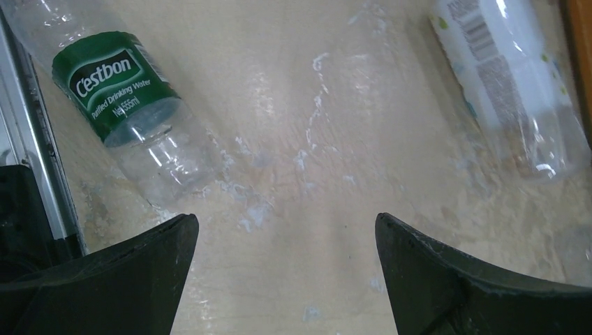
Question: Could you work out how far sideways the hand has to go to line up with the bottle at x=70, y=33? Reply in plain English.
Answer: Probably 13.6 centimeters left.

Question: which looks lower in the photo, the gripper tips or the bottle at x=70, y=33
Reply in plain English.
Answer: The gripper tips are lower in the photo.

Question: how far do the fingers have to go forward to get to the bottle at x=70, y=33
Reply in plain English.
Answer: Still 10.7 centimeters.

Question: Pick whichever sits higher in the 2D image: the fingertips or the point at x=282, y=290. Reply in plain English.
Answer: In the 2D image, the fingertips appear higher than the point at x=282, y=290.

